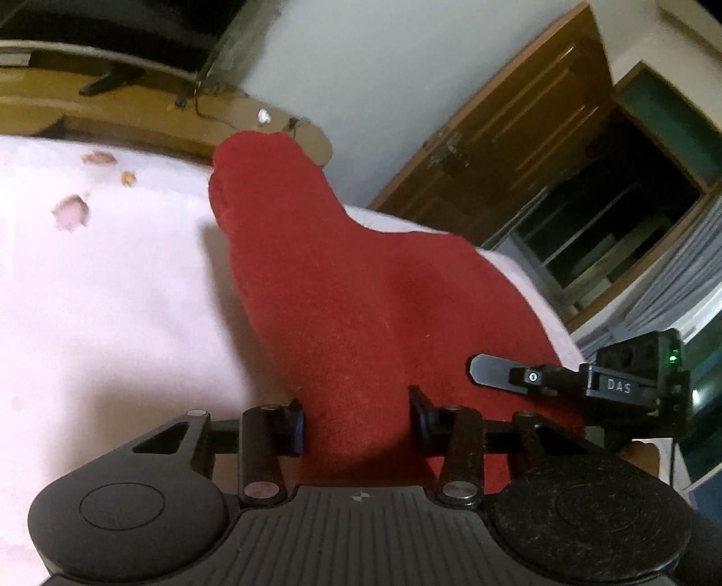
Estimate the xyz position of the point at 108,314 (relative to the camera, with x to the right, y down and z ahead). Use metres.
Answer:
(-0.142, 0.003, 0.152)

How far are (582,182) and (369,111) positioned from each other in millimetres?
2392

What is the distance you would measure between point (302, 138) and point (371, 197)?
64.0 cm

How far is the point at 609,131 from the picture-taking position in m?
1.360

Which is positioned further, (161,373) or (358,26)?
(358,26)

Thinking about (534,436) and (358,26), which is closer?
(534,436)

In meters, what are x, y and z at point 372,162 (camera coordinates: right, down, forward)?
(0.051, -0.584, 1.262)

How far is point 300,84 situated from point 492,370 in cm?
101.7

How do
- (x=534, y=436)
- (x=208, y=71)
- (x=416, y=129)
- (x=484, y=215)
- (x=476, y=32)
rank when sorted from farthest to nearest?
(x=484, y=215) → (x=416, y=129) → (x=476, y=32) → (x=208, y=71) → (x=534, y=436)

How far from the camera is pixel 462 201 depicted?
147.7 cm

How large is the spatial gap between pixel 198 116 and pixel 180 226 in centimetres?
47.4

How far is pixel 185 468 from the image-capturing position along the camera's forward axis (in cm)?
6.3

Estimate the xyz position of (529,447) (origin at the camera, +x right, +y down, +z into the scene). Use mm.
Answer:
(44, 36, 74)

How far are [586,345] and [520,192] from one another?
2.814ft

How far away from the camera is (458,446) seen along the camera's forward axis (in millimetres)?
79

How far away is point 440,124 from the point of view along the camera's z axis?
1.214m

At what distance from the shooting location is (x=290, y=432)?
3.96 inches

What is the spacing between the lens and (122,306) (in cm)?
16.2

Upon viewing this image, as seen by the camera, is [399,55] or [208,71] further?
[399,55]

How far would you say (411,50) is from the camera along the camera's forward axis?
876 millimetres

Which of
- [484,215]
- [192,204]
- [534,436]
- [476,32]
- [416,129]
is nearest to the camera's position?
[534,436]

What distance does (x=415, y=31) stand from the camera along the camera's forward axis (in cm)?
81.2
